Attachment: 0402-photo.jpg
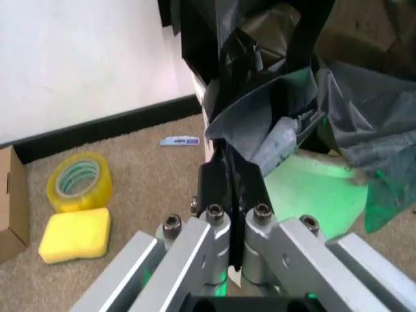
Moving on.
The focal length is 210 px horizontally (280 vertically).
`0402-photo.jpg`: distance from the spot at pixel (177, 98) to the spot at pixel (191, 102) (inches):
1.7
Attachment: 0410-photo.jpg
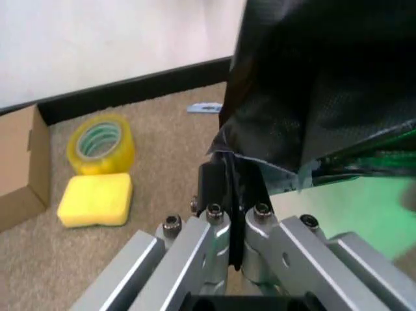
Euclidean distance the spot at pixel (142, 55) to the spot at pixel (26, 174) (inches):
12.0
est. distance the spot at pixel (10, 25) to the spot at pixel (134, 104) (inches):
10.3
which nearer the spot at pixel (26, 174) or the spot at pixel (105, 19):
spot at pixel (26, 174)
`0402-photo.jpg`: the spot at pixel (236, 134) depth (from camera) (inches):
5.5
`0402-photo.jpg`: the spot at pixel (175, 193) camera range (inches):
19.8
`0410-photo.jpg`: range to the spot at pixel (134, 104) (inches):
22.3
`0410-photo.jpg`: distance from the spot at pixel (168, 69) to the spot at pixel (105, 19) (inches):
6.5
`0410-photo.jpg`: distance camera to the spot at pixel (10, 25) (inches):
16.3
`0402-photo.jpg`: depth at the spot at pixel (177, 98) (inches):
25.1
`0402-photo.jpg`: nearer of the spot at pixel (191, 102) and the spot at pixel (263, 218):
spot at pixel (263, 218)
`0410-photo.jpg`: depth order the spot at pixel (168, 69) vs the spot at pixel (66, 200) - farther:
spot at pixel (168, 69)
